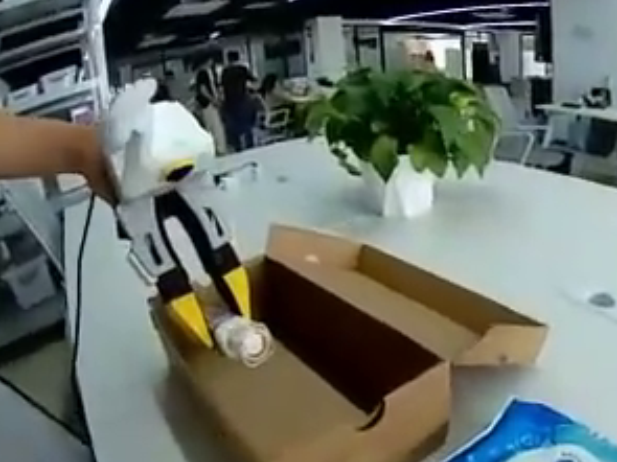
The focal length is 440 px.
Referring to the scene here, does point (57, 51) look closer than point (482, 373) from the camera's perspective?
No

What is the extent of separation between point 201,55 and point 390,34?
9.387 feet

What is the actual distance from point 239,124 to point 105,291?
5103 millimetres

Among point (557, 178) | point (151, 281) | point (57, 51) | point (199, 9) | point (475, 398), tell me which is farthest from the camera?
point (199, 9)

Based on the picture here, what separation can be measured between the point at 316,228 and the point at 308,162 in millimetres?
681

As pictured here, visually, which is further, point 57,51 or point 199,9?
point 199,9

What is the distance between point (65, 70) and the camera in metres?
2.938

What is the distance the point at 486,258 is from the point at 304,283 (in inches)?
13.03

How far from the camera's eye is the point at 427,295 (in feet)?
1.665

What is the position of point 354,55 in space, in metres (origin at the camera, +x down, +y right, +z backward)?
(-2.725, 0.619, -6.395)

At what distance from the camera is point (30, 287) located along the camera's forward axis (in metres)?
2.235

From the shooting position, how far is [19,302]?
220.8 centimetres

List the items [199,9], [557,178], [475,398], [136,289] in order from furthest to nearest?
1. [199,9]
2. [557,178]
3. [136,289]
4. [475,398]

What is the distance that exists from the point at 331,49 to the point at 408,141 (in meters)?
6.173

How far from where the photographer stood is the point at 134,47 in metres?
6.053

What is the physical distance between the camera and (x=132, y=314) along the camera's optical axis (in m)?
0.635

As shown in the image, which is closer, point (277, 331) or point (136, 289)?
point (277, 331)

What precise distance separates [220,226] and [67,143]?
0.516 ft

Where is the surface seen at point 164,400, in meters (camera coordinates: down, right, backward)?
(0.175, -0.161, -0.433)

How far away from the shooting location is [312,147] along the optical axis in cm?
178.5

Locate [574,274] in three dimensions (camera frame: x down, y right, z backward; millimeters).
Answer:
(54, 381, -552)

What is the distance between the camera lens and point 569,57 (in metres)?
4.544

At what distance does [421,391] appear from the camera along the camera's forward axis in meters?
0.281
